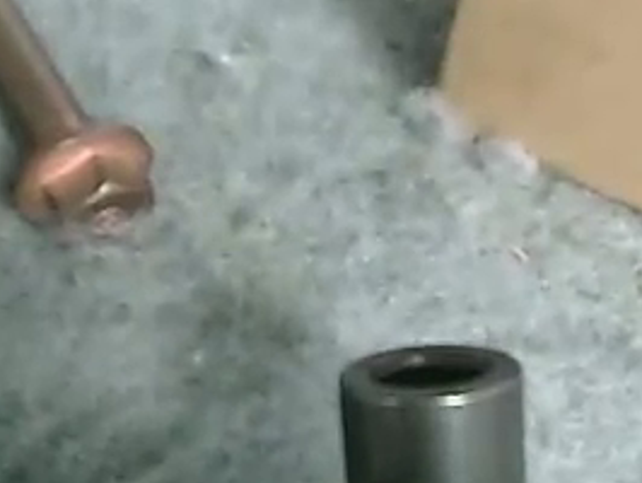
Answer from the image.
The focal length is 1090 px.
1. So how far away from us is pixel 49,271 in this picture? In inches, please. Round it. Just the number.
6
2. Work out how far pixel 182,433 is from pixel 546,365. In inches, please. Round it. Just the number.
2
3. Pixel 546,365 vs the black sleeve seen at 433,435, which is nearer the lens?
black sleeve seen at 433,435
